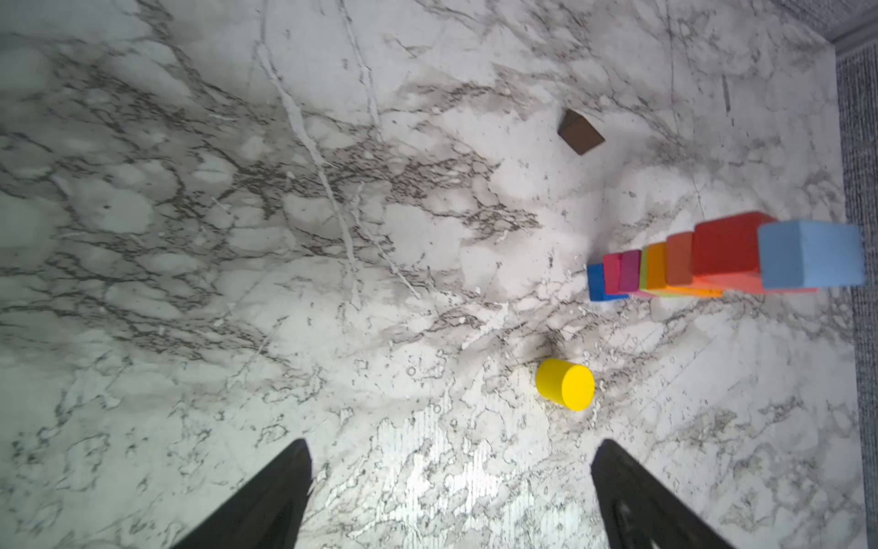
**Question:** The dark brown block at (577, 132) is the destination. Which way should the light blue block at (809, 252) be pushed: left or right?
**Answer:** left

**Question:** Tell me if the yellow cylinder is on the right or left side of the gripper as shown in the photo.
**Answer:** right

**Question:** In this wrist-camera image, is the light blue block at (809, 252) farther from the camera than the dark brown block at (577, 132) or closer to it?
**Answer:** closer

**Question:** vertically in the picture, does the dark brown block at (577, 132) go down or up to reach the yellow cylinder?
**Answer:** down

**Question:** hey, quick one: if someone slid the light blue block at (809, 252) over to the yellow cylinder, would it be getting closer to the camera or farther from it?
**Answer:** farther

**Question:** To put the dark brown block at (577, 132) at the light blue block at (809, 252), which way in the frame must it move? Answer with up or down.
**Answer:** down

